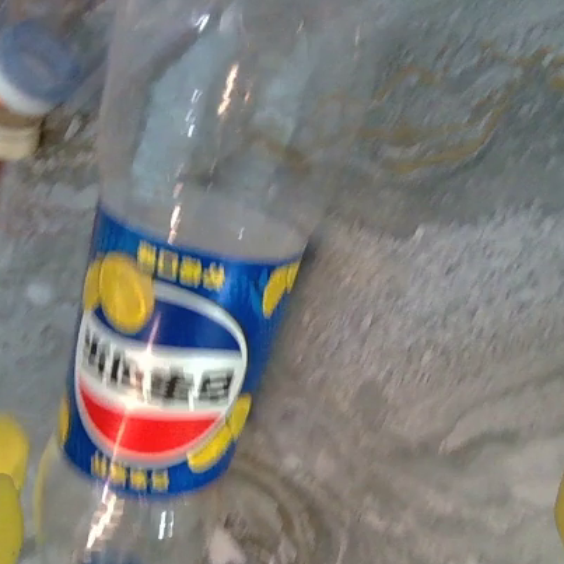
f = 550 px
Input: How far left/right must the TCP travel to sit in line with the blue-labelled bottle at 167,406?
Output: Left 3 cm.
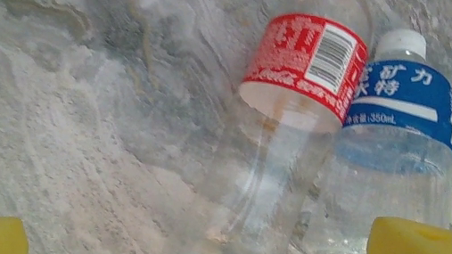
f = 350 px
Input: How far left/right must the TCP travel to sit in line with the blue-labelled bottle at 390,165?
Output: Right 10 cm.
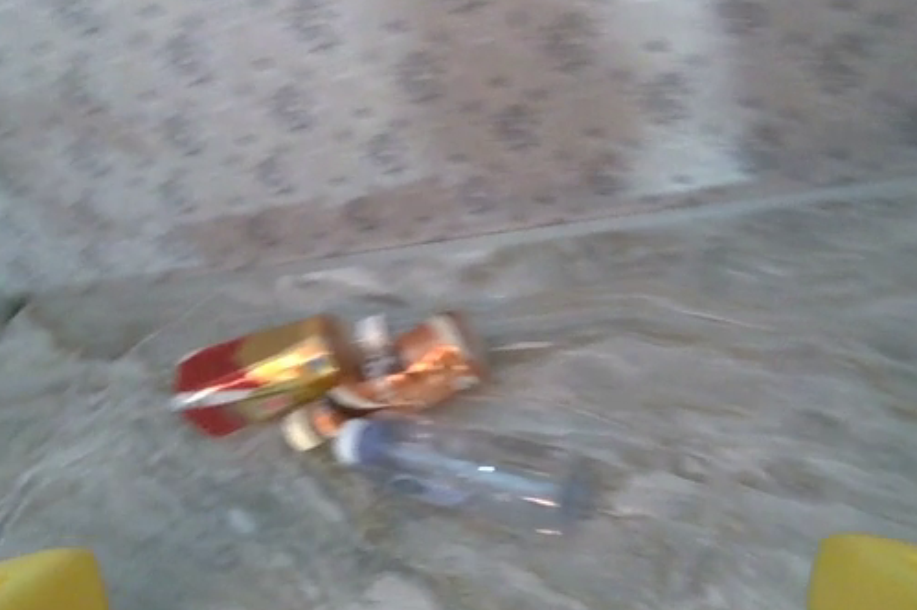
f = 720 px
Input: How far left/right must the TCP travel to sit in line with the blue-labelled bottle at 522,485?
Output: Right 5 cm.
